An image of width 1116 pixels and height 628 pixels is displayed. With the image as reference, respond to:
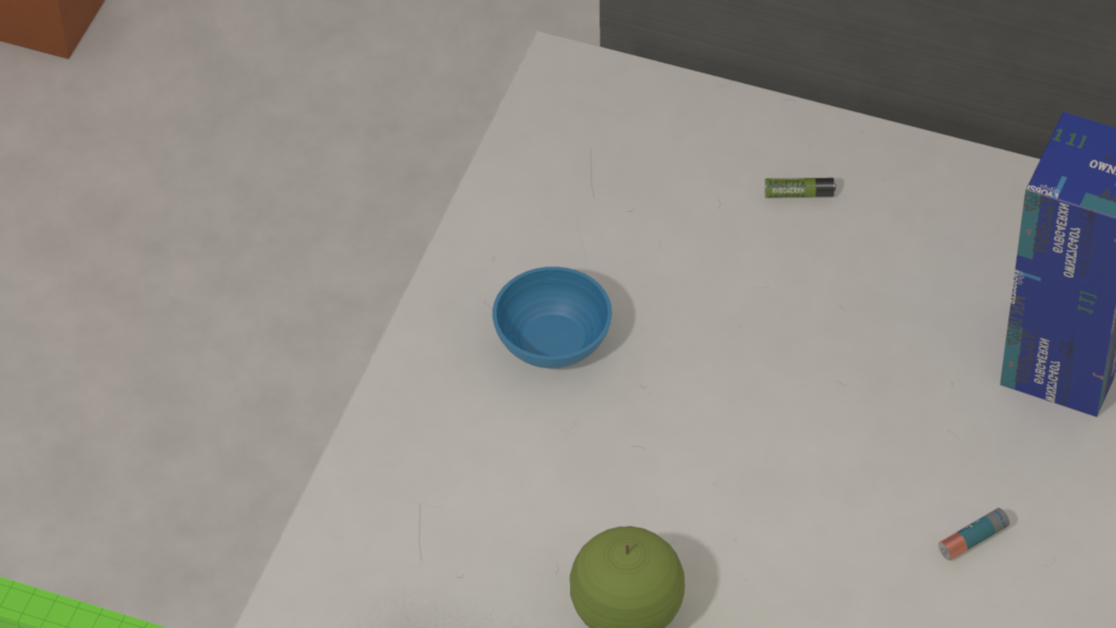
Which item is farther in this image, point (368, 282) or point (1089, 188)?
point (368, 282)

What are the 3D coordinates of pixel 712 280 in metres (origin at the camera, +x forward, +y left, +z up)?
(2.525, -0.110, 0.024)

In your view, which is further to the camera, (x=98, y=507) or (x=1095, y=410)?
(x=98, y=507)

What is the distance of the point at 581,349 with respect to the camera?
244.6cm

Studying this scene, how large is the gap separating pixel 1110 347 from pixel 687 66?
62.9 cm

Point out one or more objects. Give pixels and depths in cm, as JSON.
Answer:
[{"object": "bowl", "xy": [552, 316], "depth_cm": 250.1}]

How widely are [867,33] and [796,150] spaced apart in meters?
0.238

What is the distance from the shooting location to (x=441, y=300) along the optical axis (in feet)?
8.259

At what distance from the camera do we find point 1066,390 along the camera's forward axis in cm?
243.4

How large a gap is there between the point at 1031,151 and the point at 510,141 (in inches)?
18.63

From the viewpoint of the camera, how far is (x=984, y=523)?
7.776 feet

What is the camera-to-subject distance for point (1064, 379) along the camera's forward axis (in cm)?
242.6

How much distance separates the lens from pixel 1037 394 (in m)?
2.450

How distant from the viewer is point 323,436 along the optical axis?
11.221 ft

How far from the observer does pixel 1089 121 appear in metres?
2.336

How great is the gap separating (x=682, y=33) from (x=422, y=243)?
746 mm

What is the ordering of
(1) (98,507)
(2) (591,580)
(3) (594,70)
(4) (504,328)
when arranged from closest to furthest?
(2) (591,580)
(4) (504,328)
(3) (594,70)
(1) (98,507)

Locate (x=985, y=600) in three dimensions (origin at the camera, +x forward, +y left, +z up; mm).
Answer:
(2348, -283, -190)
